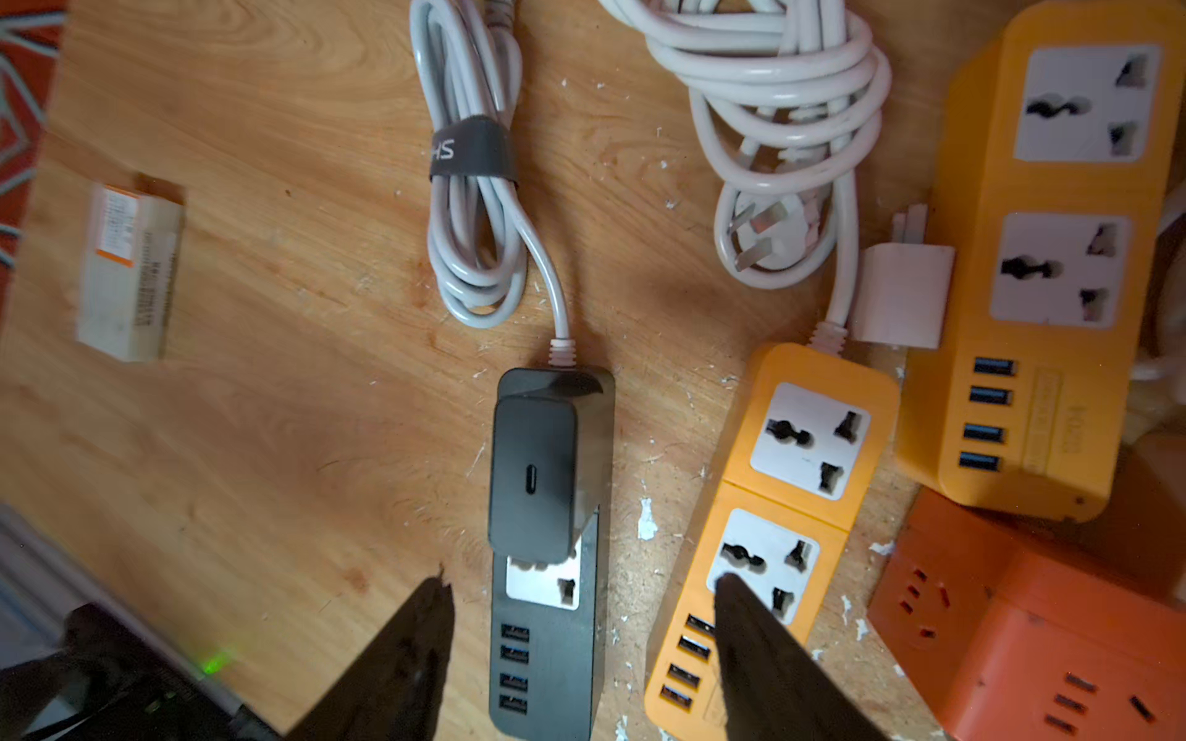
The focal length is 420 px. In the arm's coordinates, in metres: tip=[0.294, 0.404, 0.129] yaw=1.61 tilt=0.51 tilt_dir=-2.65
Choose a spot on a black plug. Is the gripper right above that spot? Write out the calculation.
Black plug: at (532, 481)
Where the gripper would land: (638, 471)
Error right in the image ~ -0.024 m
Error up in the image ~ 0.015 m, after correcting for the viewing angle (in raw pixels, the point is below the landing spot)
Image right, in the arm's axes = (cos(yaw), sin(yaw)) = (cos(1.61), sin(1.61)) = (-0.039, 0.999)
Image up, in the arm's axes = (-sin(yaw), cos(yaw)) = (-0.999, -0.039)
Move = error right * image right + error up * image up = -0.024 * (-0.039, 0.999) + 0.015 * (-0.999, -0.039) = (-0.014, -0.025) m
Goal = tip + move = (0.294, 0.404) + (-0.014, -0.025) = (0.280, 0.379) m
Length of the move = sqrt((-0.014)**2 + (-0.025)**2) = 0.029 m
Lined up (within 0.02 m)? 0.029 >= 0.02, so no
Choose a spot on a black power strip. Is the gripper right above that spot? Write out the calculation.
Black power strip: at (546, 667)
Where the gripper would land: (638, 471)
Error right in the image ~ -0.037 m
Error up in the image ~ -0.077 m
Image right, in the arm's axes = (cos(yaw), sin(yaw)) = (cos(1.61), sin(1.61)) = (-0.039, 0.999)
Image up, in the arm's axes = (-sin(yaw), cos(yaw)) = (-0.999, -0.039)
Move = error right * image right + error up * image up = -0.037 * (-0.039, 0.999) + (-0.077) * (-0.999, -0.039) = (0.078, -0.034) m
Goal = tip + move = (0.294, 0.404) + (0.078, -0.034) = (0.372, 0.370) m
Length of the move = sqrt(0.078**2 + (-0.034)**2) = 0.085 m
Lined up (within 0.02 m)? 0.085 >= 0.02, so no
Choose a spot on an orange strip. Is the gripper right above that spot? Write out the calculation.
Orange strip: at (821, 365)
Where the gripper would land: (638, 471)
Error right in the image ~ 0.072 m
Error up in the image ~ 0.049 m
Image right, in the arm's axes = (cos(yaw), sin(yaw)) = (cos(1.61), sin(1.61)) = (-0.039, 0.999)
Image up, in the arm's axes = (-sin(yaw), cos(yaw)) = (-0.999, -0.039)
Move = error right * image right + error up * image up = 0.072 * (-0.039, 0.999) + 0.049 * (-0.999, -0.039) = (-0.052, 0.070) m
Goal = tip + move = (0.294, 0.404) + (-0.052, 0.070) = (0.242, 0.474) m
Length of the move = sqrt((-0.052)**2 + 0.070**2) = 0.087 m
Lined up (within 0.02 m)? 0.087 >= 0.02, so no
